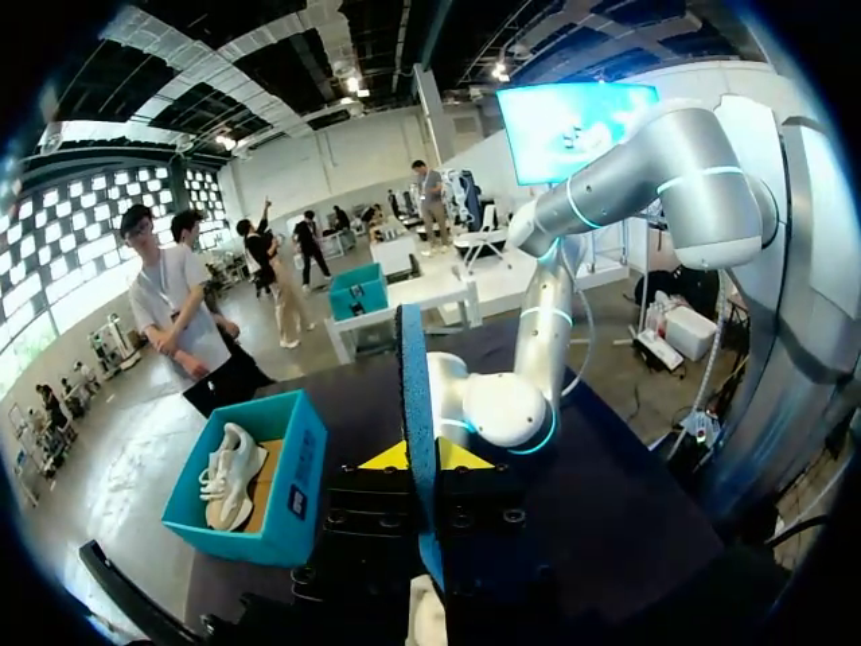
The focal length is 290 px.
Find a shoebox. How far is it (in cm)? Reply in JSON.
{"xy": [359, 290], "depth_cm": 137.0}
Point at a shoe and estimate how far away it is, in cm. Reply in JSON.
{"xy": [237, 460], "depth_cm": 47.1}
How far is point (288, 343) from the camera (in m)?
3.30
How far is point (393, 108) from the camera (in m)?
6.07
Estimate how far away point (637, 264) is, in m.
2.61
